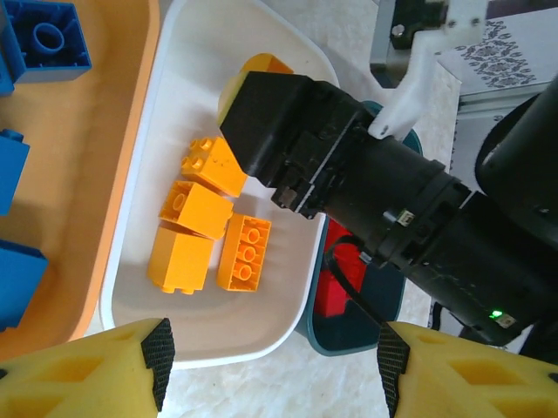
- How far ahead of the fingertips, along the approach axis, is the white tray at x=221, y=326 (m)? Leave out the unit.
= 0.140
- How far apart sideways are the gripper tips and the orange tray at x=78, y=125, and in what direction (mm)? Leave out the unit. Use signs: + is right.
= -126
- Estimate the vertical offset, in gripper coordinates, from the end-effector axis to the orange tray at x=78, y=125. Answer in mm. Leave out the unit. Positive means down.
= -26
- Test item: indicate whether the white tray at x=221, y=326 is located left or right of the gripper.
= left
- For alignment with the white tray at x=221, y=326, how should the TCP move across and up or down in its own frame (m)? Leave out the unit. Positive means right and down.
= (-0.044, 0.135)
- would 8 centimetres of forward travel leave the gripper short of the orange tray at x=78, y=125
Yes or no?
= Yes
